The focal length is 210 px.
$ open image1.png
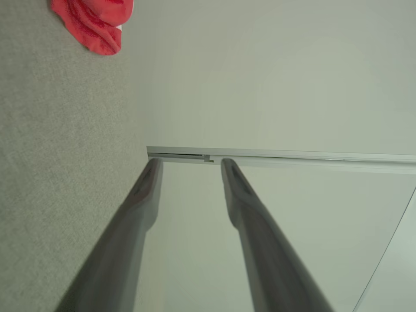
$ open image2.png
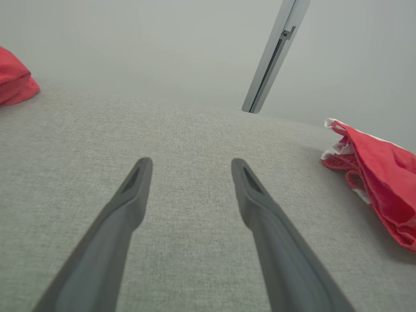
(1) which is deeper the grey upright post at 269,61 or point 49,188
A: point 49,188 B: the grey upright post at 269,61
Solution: B: the grey upright post at 269,61
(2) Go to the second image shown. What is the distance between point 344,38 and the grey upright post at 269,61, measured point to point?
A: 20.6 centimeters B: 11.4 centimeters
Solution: A: 20.6 centimeters
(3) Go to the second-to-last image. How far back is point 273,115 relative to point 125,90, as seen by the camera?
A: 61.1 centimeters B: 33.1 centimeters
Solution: B: 33.1 centimeters
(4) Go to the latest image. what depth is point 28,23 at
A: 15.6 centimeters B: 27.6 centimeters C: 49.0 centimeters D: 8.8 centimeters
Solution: C: 49.0 centimeters
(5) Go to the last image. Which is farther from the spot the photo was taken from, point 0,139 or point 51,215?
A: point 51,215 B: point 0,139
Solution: B: point 0,139
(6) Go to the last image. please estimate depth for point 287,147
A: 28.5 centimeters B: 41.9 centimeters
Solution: A: 28.5 centimeters
